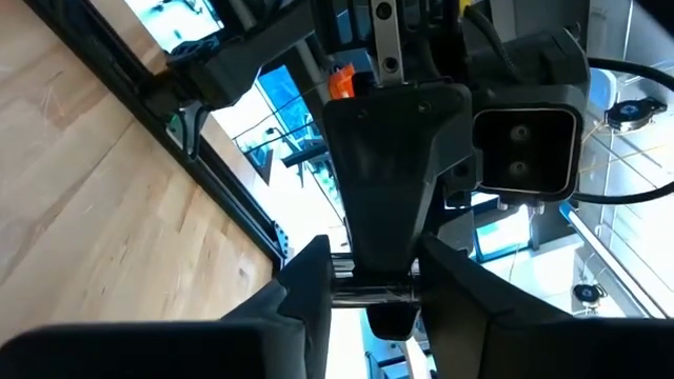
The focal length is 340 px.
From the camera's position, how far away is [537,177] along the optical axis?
0.169 metres

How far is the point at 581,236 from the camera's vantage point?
4077 millimetres

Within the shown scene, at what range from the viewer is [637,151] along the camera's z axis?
150.19 inches

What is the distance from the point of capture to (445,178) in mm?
174

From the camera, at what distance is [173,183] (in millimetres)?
493

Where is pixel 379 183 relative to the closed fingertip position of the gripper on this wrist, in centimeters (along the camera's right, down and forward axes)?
(0.2, -2.1, 0.6)

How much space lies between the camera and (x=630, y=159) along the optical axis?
12.853 feet

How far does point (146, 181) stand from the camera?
0.445 m

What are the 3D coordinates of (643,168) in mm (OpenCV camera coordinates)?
(3336, -251, 3752)

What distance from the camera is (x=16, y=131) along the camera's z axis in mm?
313

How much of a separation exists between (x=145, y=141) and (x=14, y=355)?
0.504m

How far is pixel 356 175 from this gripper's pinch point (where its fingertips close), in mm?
27

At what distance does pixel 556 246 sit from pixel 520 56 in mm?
4813

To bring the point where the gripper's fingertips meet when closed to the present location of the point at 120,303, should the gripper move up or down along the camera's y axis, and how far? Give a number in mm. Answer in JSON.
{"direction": "down", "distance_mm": 97}

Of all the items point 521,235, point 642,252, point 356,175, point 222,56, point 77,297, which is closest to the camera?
point 356,175

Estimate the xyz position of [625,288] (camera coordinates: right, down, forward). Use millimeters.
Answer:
(3009, 1044, 3612)

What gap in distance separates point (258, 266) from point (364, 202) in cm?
56.7

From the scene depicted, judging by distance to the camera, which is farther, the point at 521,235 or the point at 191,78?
the point at 521,235

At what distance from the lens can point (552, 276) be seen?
418.4cm

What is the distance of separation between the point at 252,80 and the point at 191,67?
0.249ft

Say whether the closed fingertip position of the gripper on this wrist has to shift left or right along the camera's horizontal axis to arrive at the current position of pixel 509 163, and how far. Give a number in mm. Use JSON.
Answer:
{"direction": "right", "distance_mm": 74}

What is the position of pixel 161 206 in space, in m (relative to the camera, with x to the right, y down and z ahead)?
(-0.244, 0.021, 0.455)

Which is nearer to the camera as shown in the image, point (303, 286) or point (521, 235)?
point (303, 286)

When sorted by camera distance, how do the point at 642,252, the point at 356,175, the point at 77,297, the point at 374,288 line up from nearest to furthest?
the point at 374,288 < the point at 356,175 < the point at 77,297 < the point at 642,252

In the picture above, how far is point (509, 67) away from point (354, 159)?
0.128 metres

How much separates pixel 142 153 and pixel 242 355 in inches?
19.72
